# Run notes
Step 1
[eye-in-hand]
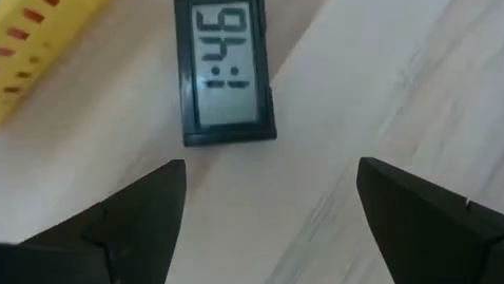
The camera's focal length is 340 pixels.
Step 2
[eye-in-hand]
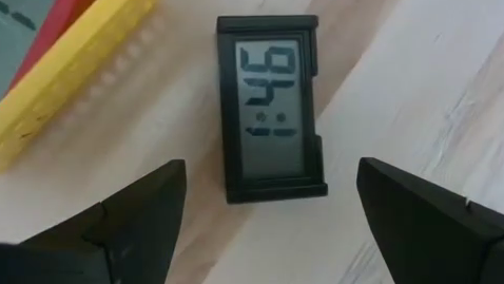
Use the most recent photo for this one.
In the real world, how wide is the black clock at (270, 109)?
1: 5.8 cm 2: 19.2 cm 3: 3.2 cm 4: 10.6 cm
3: 3.2 cm
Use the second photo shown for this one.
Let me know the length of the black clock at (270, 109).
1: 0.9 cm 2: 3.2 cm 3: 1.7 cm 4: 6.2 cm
4: 6.2 cm
